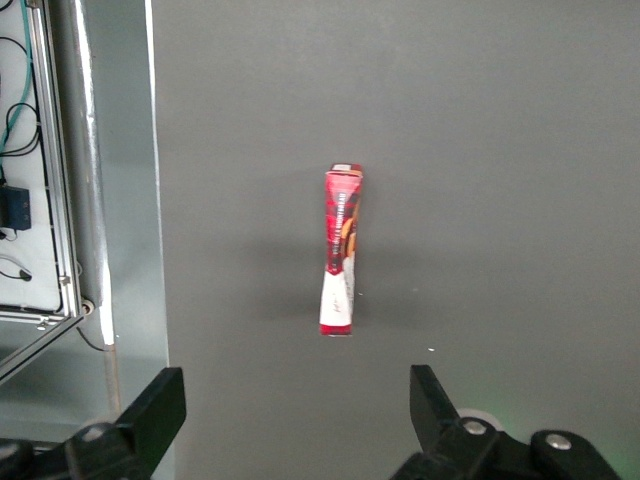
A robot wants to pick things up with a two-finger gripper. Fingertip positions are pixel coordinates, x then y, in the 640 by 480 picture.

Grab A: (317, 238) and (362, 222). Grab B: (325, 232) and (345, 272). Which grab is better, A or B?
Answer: A

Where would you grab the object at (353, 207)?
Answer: [[320, 253], [351, 255]]

